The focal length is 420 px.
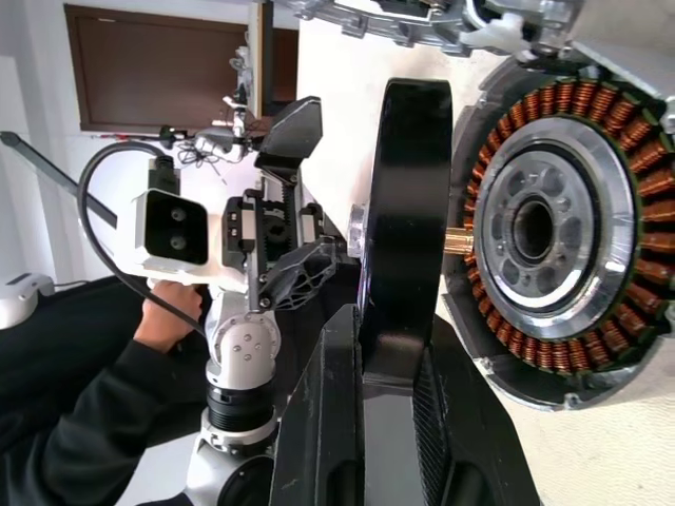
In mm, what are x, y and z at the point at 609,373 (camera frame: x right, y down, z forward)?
(73, 33, 111)

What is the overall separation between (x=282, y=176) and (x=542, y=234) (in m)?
0.165

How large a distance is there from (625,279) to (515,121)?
2.52 inches

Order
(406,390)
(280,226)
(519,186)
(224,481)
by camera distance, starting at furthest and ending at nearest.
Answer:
1. (224,481)
2. (280,226)
3. (519,186)
4. (406,390)

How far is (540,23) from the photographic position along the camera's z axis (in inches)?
3.89

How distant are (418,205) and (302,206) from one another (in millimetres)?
202

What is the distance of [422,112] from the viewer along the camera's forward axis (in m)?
0.080

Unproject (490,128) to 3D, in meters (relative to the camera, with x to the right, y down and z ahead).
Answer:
(0.060, -0.047, 0.160)

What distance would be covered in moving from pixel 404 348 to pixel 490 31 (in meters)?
0.087

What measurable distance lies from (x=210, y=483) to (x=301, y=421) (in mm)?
306

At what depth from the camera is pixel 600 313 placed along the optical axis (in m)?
0.110

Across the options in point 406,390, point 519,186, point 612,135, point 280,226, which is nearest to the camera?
point 406,390

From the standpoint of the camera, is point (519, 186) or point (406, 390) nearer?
point (406, 390)

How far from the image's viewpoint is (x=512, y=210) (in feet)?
0.452

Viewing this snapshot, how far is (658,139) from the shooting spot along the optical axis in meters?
0.094

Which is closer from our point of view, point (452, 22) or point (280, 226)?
point (452, 22)

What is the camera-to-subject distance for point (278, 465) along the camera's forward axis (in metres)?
0.061

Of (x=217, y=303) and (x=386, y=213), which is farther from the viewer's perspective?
(x=217, y=303)

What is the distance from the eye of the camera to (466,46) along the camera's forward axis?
0.422 feet

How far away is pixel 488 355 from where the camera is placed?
0.499 ft

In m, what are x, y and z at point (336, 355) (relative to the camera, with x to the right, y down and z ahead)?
(0.000, 0.019, 0.074)

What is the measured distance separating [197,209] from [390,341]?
0.606 ft

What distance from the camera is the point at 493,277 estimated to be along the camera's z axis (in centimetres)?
15.0
